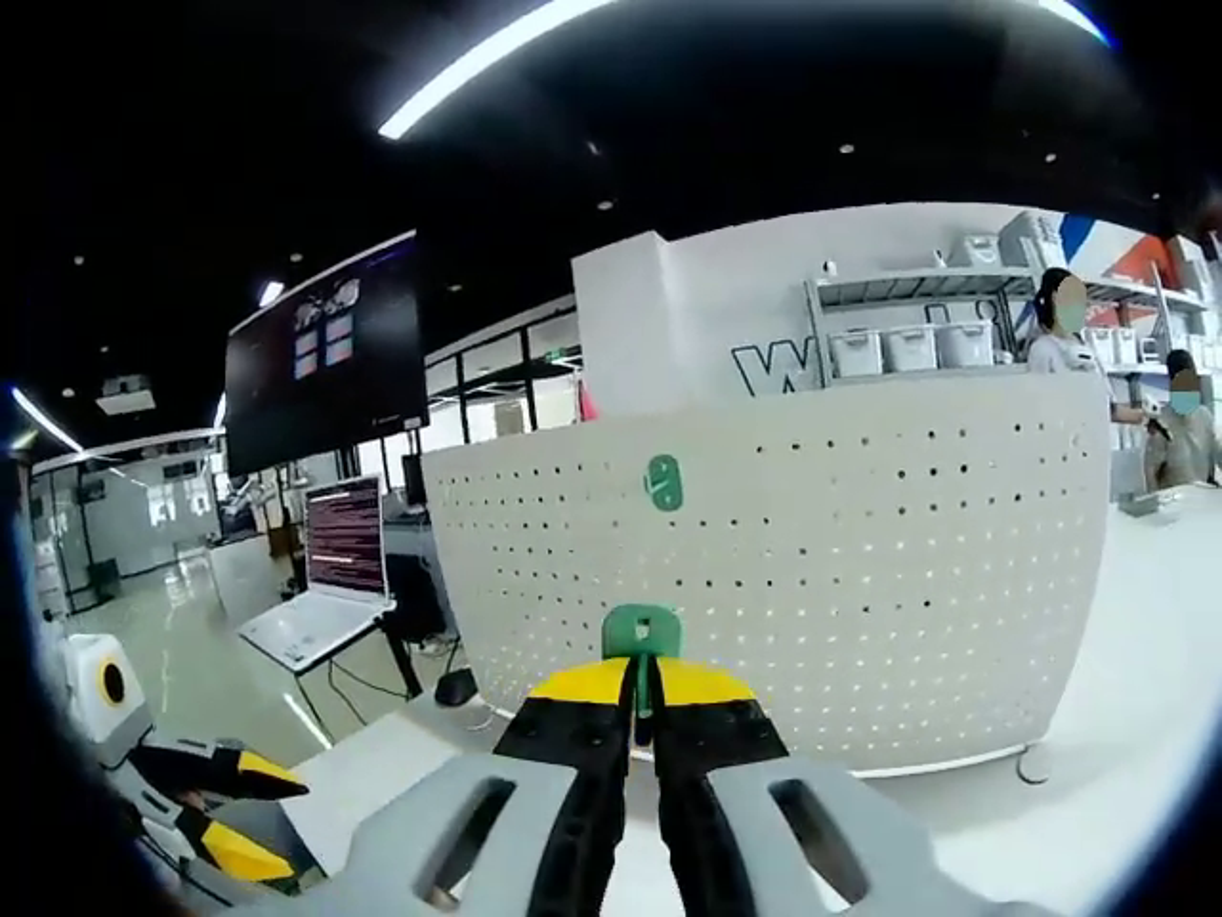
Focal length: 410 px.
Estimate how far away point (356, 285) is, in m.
0.532
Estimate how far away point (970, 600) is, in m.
0.220
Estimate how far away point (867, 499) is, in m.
0.253
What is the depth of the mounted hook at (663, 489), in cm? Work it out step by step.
Real size: about 4.4 cm
Opposite edges: (663, 455), (663, 511)
Size in the image = 511 - 455 = 56 px
Depth = focal length * real size / size in the image = 410 * 4.4 / 56 = 32.2 cm
